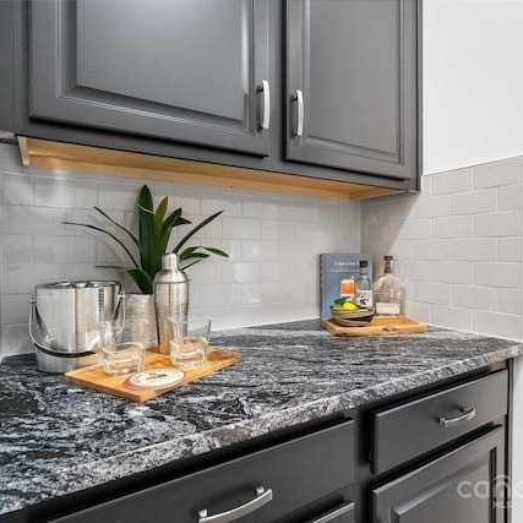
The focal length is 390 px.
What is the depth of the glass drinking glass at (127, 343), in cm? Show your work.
Edge pixels: (123, 319), (123, 375)
Real span ~ 12.8 cm
Span in the image = 375 - 319 = 56 px
Depth = focal length * real span / span in the image = 390 * 12.8 / 56 = 89.1 cm
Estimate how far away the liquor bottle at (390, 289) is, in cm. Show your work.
Edge pixels: (388, 255), (388, 315)
Real span ~ 23.9 cm
Span in the image = 315 - 255 = 60 px
Depth = focal length * real span / span in the image = 390 * 23.9 / 60 = 155.3 cm
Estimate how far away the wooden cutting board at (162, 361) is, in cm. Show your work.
Edge pixels: (92, 389), (239, 353)
Real span ~ 32.7 cm
Span in the image = sqrt((239 - 92)**2 + (389 - 353)**2) = 151 px
Depth = focal length * real span / span in the image = 390 * 32.7 / 151 = 84.5 cm
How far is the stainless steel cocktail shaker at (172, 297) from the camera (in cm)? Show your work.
Edge pixels: (169, 252), (169, 353)
Real span ~ 27.3 cm
Span in the image = 353 - 252 = 101 px
Depth = focal length * real span / span in the image = 390 * 27.3 / 101 = 105.4 cm
